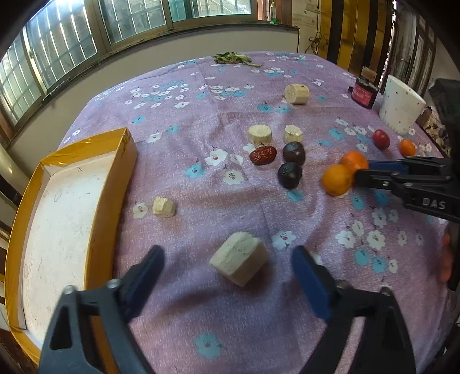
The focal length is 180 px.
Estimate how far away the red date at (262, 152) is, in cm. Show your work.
Real size ≈ 1.9 cm
Edge pixels: (261, 146), (265, 164)
Size in pixels = √((265 − 261)² + (164 − 146)²) = 18 px
Depth = focal length × real size / size in pixels = 180 × 1.9 / 18 = 19.0 cm
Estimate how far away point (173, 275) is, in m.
0.132
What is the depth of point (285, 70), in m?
0.349
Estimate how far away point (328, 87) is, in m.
0.300
